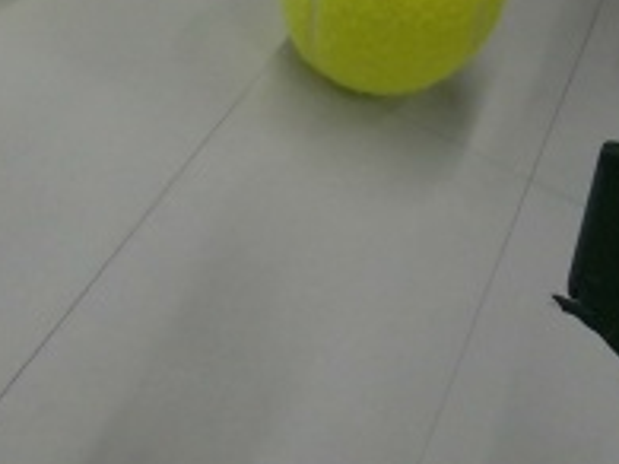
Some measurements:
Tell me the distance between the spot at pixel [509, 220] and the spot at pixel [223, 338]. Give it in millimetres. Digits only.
98
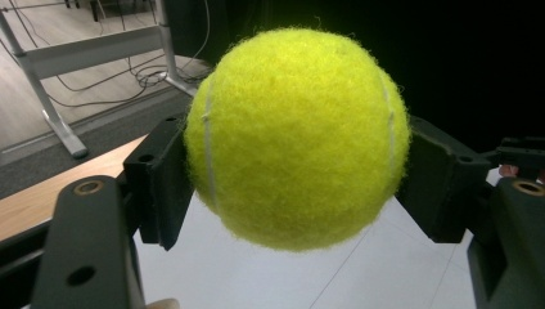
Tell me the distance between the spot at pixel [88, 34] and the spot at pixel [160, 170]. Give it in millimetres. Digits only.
3471
